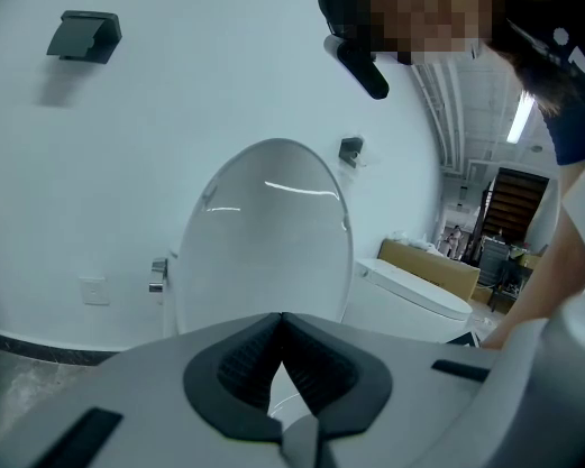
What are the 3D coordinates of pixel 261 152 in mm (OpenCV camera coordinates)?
(-51, -135, 259)

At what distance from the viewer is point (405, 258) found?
1.25 m

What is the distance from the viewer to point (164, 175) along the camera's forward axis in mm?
405

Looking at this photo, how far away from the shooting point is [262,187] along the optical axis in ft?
0.88

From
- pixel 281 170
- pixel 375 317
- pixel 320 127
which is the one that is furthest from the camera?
pixel 375 317

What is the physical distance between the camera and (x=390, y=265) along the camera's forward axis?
3.801 ft

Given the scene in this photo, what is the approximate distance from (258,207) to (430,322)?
947 millimetres

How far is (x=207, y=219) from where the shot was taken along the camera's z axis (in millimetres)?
216

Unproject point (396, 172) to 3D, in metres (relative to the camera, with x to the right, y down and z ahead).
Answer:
(0.924, -0.538, 1.324)

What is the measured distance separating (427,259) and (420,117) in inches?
70.19

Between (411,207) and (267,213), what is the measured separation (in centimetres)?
206.0

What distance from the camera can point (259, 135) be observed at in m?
0.56

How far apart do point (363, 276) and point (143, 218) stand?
1057 mm

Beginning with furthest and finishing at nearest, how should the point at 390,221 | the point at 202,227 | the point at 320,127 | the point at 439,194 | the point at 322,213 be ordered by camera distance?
1. the point at 439,194
2. the point at 390,221
3. the point at 320,127
4. the point at 322,213
5. the point at 202,227

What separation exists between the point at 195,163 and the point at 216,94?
0.24m

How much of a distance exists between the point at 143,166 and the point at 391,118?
162.1 centimetres

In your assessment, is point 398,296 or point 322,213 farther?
point 398,296

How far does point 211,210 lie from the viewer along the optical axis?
0.22 meters

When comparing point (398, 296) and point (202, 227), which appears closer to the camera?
point (202, 227)

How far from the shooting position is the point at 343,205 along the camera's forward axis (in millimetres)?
391

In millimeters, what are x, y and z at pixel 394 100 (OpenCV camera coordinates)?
(890, -1134, 1106)

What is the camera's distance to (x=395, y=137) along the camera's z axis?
1.21m
